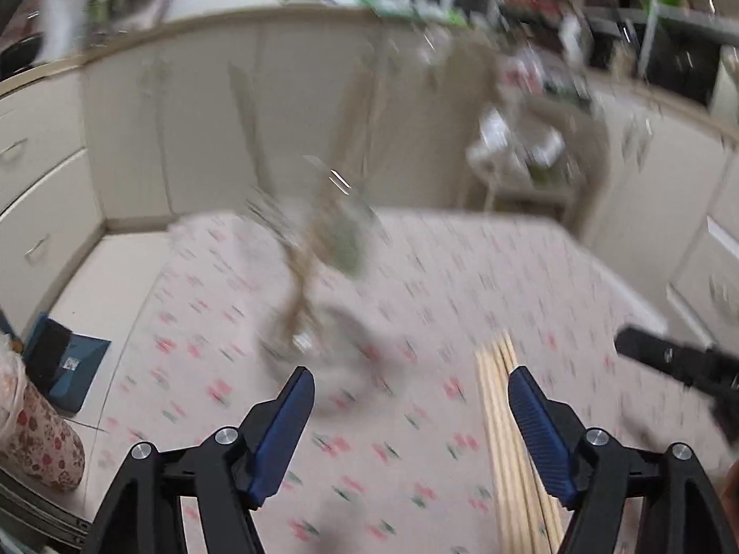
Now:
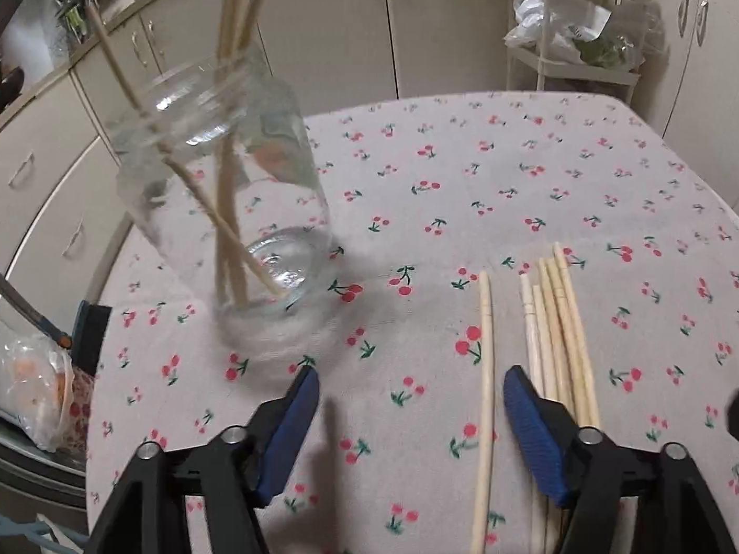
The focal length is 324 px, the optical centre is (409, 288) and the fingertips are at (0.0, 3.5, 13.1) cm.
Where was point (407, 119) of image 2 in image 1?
[398, 229]
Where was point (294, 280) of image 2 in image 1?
[314, 343]
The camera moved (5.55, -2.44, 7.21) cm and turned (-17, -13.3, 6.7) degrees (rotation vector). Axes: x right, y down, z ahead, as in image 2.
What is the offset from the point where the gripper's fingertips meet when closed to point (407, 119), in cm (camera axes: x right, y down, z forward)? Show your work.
In image 1: (398, 229)
Lens distortion: noticeable, but triangulation still works here
Corrected for the turn = (398, 229) rotated by (17, 13.3, -6.7) degrees = (463, 116)
Parallax in x = 463 − 407 = 56 px
Pixels from centre = 463 − 409 = 54 px
Depth = (focal length × move right − pixels from centre × move ahead) ÷ parallax = (324 × 5.55 − 54 × 7.21) ÷ 56 = (1798.2 − 389.34) ÷ 56 = 1408.86 ÷ 56 = 25.2 cm
Right of the camera ≈ -0.1 cm
Down from the camera ≈ -14.6 cm
From the fingertips = (right, down, depth) − fingertips = (-0.1, -14.6, 25.2) − (0.0, 3.5, 13.1) = (-0.1, -18.1, 12.1) cm
Between the fingers? no
